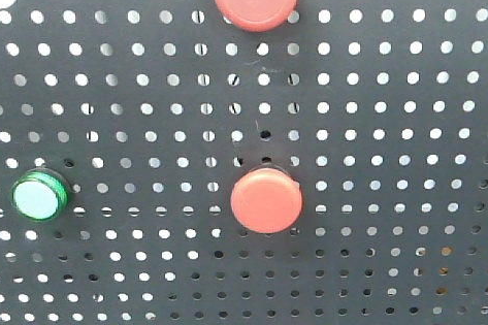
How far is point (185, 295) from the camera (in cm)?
32.8
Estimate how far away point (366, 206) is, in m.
0.30
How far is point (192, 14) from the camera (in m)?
0.25
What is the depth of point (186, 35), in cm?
25.7
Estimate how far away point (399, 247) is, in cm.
31.5
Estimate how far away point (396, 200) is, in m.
0.30
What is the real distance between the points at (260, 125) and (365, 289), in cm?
12.9
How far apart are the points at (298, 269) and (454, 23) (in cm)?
16.9
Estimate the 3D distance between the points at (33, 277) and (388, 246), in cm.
22.5
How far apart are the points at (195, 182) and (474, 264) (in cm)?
18.3
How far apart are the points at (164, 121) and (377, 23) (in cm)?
12.3
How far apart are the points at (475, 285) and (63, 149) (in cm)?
26.6
